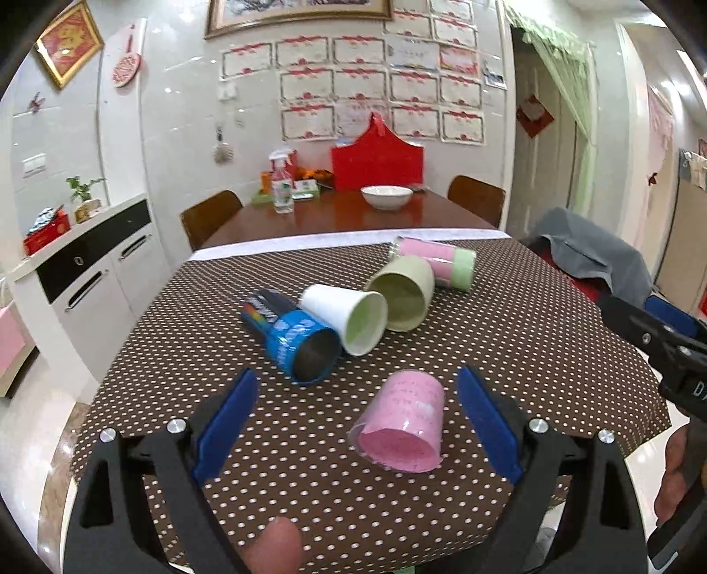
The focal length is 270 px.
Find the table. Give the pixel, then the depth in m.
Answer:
(309, 486), 0.179 m

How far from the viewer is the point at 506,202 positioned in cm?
146.3

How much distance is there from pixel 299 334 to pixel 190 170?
4.711 feet

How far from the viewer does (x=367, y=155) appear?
1085 millimetres

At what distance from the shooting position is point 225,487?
0.170m

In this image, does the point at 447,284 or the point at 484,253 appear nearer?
the point at 447,284

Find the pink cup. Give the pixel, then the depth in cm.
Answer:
(404,431), 16.4 cm

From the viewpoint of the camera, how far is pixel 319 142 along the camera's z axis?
119.8 cm

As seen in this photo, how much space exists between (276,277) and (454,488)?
42.6 centimetres

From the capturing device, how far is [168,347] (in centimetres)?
31.8

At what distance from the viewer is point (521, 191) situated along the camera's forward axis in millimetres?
2016

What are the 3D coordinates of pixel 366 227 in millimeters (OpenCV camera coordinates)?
(31, -179, 696)

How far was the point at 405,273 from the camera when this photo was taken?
307 mm

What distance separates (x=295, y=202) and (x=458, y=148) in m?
0.962

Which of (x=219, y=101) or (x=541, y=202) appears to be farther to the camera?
(x=541, y=202)

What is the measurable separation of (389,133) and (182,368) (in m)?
1.151

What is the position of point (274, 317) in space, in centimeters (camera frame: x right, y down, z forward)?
(-8.3, 2.2, 27.3)

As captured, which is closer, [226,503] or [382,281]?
[226,503]

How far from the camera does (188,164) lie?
1144 millimetres
